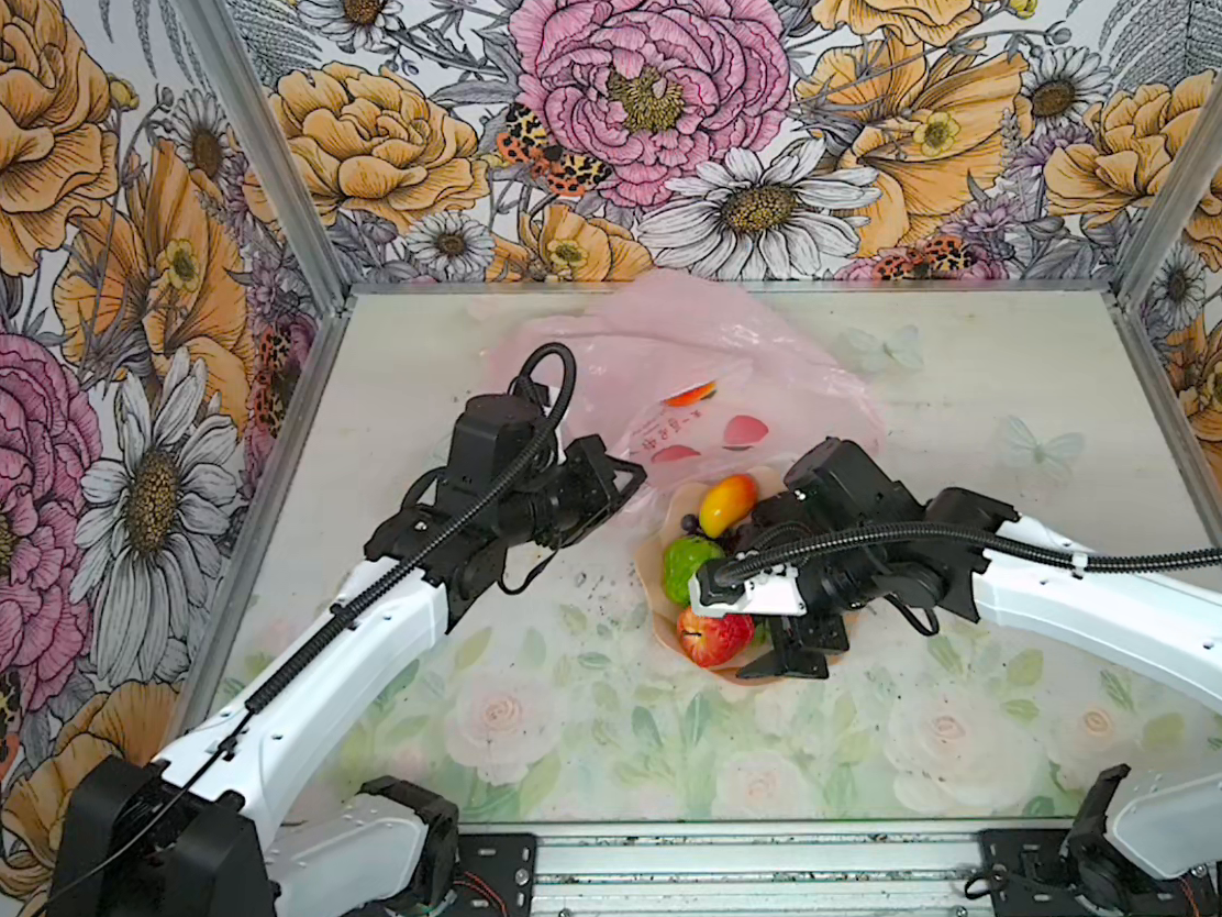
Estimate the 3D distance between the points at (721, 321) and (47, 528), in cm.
70.3
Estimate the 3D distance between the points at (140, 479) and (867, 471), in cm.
73.0
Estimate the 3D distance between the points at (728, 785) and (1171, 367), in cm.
85.8
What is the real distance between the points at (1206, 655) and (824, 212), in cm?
82.8
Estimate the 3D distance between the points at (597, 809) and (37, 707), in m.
0.493
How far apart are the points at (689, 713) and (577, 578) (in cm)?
19.6
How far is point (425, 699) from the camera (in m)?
0.862
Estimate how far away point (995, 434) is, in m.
1.090
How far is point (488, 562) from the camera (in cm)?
60.7
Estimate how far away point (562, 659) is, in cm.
88.5
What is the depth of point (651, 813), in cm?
79.1
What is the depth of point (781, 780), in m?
0.810
